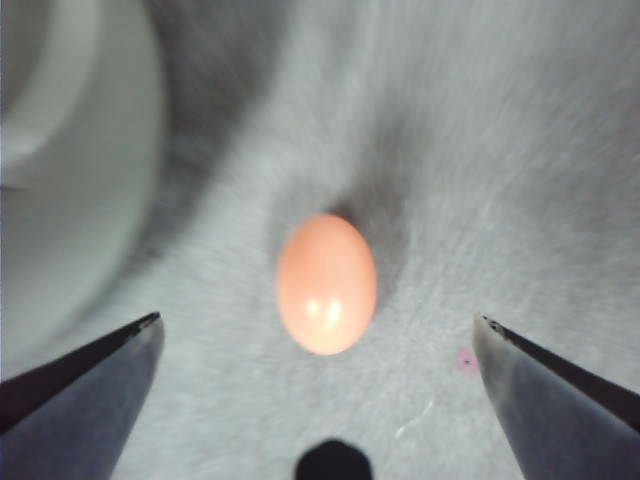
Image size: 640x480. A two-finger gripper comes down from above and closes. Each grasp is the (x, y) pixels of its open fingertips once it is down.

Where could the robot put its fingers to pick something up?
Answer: [[265, 283], [403, 282]]

